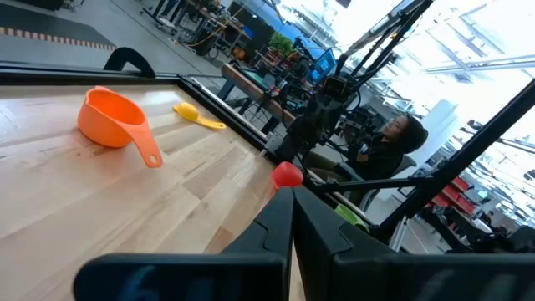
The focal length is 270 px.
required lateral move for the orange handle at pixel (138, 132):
left
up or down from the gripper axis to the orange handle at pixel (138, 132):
down
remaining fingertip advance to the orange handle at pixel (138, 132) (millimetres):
244
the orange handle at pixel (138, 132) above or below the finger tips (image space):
above
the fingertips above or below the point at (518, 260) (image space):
above
